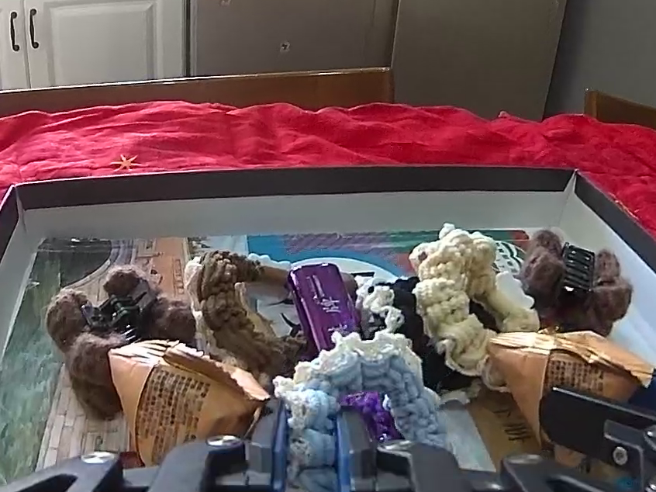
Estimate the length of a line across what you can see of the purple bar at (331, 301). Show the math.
Actual size ≈ 2.1 cm
Endpoints: (298, 312), (350, 296)
Apparent size = √((350 - 298)² + (312 - 296)²) = 54 px
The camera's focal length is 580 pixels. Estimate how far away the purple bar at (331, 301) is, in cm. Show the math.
Depth = focal length × actual size / apparent size = 580 × 2.1 / 54 = 22.6 cm
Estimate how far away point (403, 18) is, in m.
1.215
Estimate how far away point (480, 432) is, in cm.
20.0
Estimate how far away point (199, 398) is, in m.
0.152
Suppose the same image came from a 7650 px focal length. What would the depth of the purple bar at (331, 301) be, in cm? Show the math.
Depth = focal length × actual size / apparent size = 7650 × 2.1 / 54 = 297.5 cm
